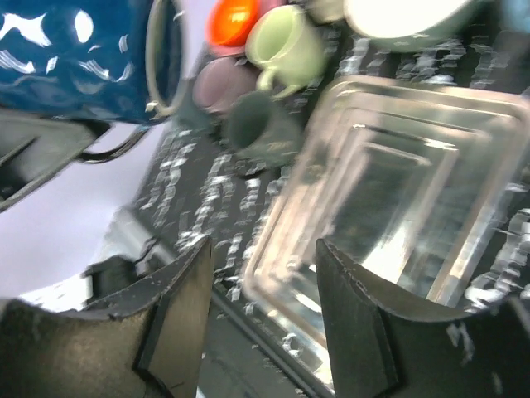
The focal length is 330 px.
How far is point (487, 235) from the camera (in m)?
0.32
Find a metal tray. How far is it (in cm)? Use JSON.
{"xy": [406, 169], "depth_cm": 38.4}
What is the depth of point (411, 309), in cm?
6.8
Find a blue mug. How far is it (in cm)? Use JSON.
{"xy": [102, 60], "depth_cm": 14.9}
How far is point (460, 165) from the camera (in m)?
0.35
